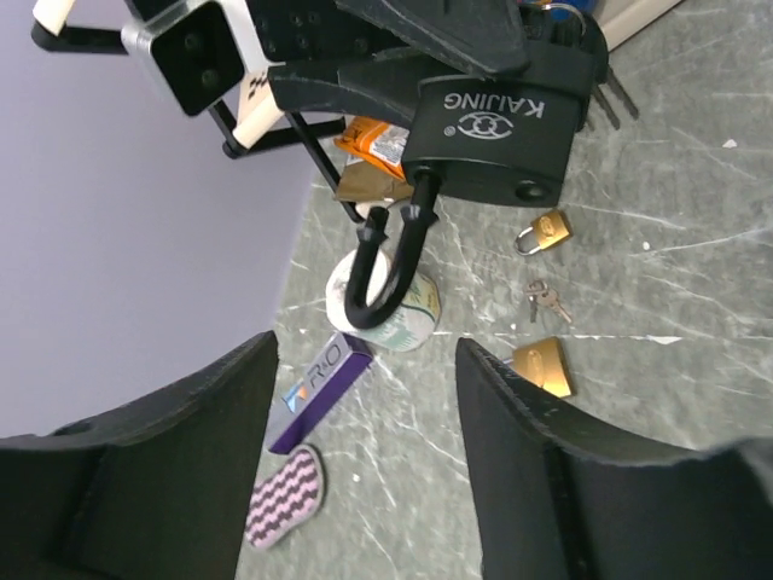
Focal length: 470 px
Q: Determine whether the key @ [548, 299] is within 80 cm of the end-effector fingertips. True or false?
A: True
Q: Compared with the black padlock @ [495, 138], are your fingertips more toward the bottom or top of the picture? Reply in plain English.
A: The fingertips are closer to the bottom edge than the black padlock @ [495, 138].
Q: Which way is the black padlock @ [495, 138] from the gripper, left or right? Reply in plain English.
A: Relative to the gripper, the black padlock @ [495, 138] is on the right.
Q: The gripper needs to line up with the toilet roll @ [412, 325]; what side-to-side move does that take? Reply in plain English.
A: The TCP must translate sideways to align with the toilet roll @ [412, 325], by 1.3 in to the right.
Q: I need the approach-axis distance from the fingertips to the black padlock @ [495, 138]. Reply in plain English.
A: The axial distance from the jaws to the black padlock @ [495, 138] is 1.9 in.
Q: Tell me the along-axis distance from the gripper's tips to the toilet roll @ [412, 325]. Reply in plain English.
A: The approach depth from the fingertips to the toilet roll @ [412, 325] is about 9.0 in.
